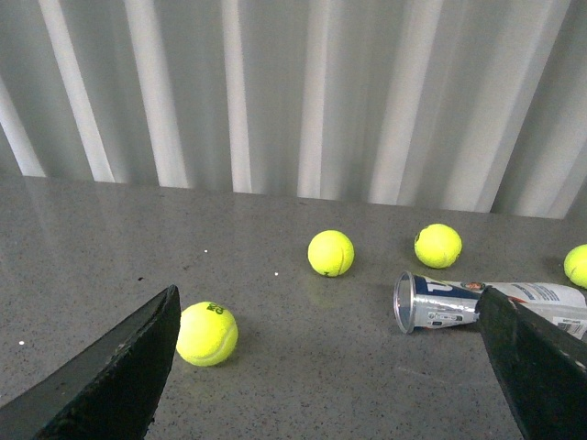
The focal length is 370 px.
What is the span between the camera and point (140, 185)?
755mm

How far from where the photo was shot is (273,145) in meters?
0.72

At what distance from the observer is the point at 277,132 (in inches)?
27.59

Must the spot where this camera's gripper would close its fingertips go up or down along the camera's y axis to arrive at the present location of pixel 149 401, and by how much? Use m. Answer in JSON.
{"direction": "down", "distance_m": 0.019}

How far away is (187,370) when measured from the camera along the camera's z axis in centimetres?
38.9

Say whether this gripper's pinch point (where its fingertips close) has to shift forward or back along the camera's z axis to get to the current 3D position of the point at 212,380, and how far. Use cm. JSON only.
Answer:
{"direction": "forward", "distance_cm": 28.0}

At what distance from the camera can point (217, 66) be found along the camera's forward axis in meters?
0.64

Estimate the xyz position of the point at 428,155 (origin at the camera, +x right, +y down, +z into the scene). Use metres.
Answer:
(0.259, -0.134, 0.697)

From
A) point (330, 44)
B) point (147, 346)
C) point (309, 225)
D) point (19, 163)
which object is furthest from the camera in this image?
point (19, 163)

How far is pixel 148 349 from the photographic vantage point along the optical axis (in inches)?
3.19

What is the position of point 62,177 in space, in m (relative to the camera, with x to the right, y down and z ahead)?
(-0.502, -0.105, 0.791)

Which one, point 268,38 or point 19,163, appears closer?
point 268,38

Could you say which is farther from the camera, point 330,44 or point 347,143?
point 347,143

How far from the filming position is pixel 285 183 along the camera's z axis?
2.489ft

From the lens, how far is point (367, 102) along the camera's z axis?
2.161 feet

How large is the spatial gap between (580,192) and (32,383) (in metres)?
0.92

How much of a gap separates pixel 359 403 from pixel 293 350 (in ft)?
0.30

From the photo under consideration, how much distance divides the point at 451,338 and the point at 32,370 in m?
0.47

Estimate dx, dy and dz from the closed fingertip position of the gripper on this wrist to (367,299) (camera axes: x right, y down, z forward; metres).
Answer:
(0.093, 0.080, 0.403)

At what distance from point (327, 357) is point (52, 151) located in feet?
2.32

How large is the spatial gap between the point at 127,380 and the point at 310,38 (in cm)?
62.1

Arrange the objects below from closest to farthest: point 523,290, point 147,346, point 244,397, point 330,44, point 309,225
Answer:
point 147,346, point 244,397, point 523,290, point 330,44, point 309,225

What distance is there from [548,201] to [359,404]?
0.60 meters

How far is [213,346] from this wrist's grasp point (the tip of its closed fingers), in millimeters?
297

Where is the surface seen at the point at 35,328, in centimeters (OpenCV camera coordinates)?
(-30.3, 12.1, 42.6)

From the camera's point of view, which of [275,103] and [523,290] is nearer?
[523,290]

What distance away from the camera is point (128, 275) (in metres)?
0.52
